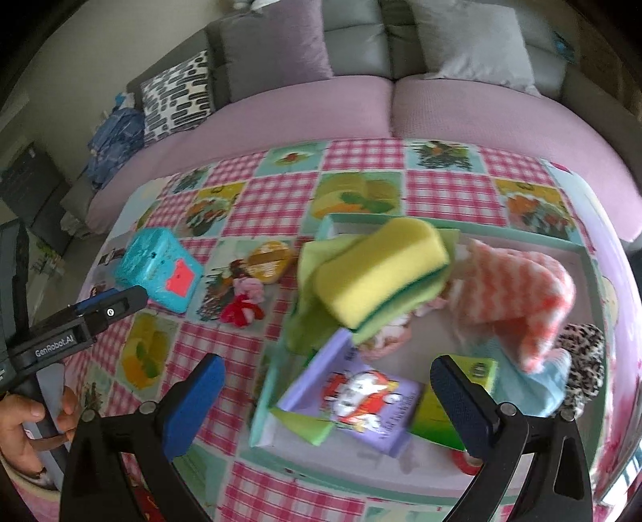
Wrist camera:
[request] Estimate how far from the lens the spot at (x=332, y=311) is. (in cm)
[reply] 16.3 cm
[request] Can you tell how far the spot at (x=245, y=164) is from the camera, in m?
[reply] 0.405 m
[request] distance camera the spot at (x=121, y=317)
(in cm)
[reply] 13.4 cm
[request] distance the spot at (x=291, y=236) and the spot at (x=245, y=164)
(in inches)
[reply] 9.2 in
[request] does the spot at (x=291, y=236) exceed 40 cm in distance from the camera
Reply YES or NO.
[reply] NO
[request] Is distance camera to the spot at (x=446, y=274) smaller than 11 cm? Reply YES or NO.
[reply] NO
